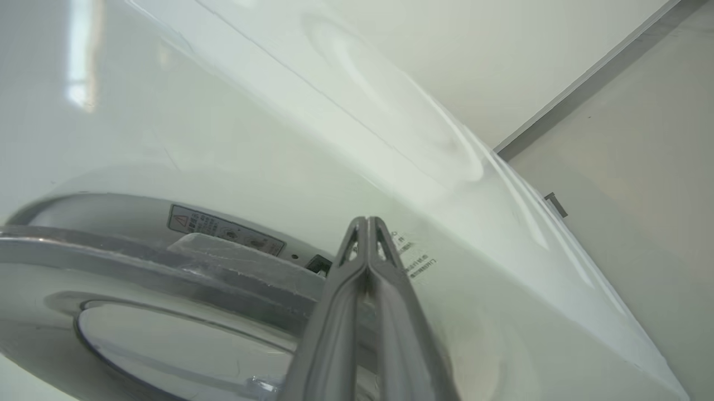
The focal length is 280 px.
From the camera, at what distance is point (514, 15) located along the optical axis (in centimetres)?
50.3

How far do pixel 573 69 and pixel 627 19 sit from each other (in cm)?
11.0

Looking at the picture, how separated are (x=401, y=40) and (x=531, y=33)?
247 millimetres

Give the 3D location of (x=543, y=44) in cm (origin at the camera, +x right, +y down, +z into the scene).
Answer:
(36.4, -29.8, 52.0)

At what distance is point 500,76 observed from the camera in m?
0.57

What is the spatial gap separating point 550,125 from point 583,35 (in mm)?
180

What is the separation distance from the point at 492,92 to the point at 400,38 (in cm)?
22.8

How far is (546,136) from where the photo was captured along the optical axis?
0.62m

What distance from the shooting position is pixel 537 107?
0.59m

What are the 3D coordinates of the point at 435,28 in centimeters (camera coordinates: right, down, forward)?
(16.0, -34.1, 54.4)

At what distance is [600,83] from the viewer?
1.754ft

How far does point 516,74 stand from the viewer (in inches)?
22.11

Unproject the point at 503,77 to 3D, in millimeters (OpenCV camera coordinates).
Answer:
(310, -254, 570)

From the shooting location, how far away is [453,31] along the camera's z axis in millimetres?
541

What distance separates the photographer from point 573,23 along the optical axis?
49.0 centimetres

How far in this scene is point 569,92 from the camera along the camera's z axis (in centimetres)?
55.7
